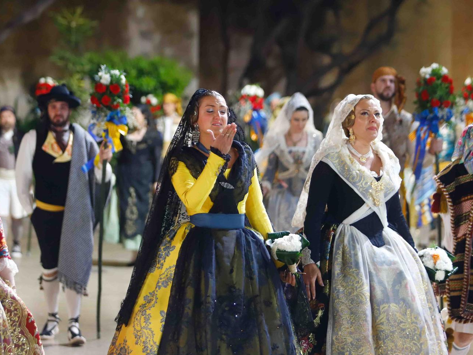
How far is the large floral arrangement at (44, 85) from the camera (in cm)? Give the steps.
Endpoints: (35, 95), (53, 78)
Physical size ≈ 19.8 cm
Apparent size = √((53 − 35)² + (95 − 78)²) = 25 px
Focal length ≈ 1900 px
Distance = focal length × physical size / apparent size = 1900 × 19.8 / 25 = 1504.8 cm
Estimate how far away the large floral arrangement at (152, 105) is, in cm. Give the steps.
Endpoints: (141, 96), (160, 115)
Physical size ≈ 33.7 cm
Apparent size = √((160 − 141)² + (115 − 96)²) = 27 px
Distance = focal length × physical size / apparent size = 1900 × 33.7 / 27 = 2371.5 cm
